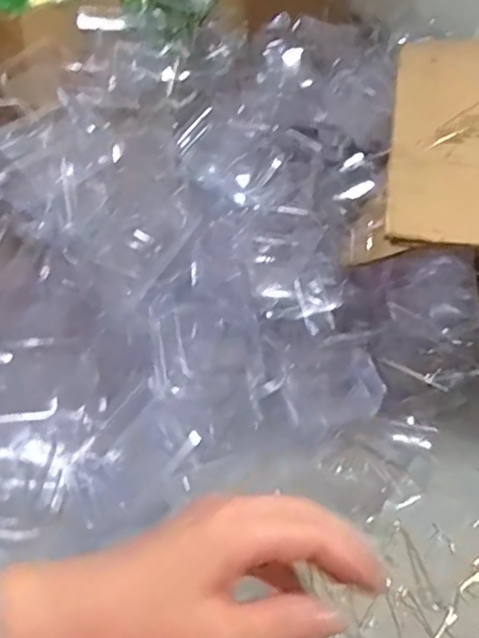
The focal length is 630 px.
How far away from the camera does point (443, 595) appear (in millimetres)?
440

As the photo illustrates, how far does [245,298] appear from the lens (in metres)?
0.533

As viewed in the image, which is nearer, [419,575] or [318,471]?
[419,575]

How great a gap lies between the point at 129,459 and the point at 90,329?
0.354ft

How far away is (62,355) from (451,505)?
324mm

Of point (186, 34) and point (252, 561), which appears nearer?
point (252, 561)

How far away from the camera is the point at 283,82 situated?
0.664 metres

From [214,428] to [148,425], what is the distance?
0.052 metres

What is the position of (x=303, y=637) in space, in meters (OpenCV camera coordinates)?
(0.027, 0.131, 0.274)

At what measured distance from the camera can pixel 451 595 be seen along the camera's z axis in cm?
44.1

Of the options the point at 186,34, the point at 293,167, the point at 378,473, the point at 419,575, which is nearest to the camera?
the point at 419,575

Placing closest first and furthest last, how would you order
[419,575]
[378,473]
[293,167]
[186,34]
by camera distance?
[419,575], [378,473], [293,167], [186,34]

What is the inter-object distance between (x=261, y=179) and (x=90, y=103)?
0.574 feet

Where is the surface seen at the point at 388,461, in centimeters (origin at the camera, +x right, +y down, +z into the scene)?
(11.8, 11.2, 51.0)

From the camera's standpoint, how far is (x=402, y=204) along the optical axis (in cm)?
46.7

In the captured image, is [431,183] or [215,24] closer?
[431,183]

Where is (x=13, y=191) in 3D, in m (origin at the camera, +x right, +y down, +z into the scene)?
(-0.202, -0.115, 0.563)

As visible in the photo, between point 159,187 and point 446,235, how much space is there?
0.234 meters

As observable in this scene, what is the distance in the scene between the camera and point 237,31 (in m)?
0.732

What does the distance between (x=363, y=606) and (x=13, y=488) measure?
10.48 inches

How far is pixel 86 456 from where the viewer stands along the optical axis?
500 mm

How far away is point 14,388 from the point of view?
1.667 ft

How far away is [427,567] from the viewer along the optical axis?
0.454 meters
